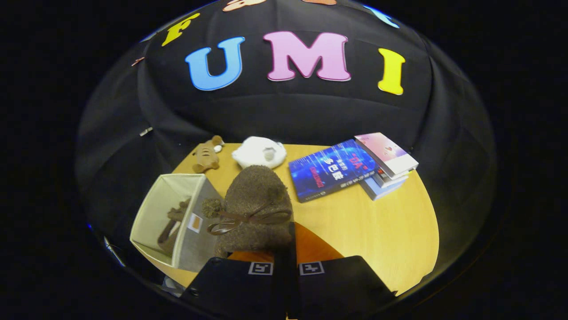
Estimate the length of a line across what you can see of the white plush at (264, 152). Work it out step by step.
Actual span ~ 19.6 cm
Opposite edges: (232, 152), (286, 153)
Apparent span = sqrt((286 - 232)**2 + (153 - 152)**2) = 54 px
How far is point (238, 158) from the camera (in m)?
0.48
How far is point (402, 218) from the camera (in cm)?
32.4
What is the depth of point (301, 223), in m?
0.37
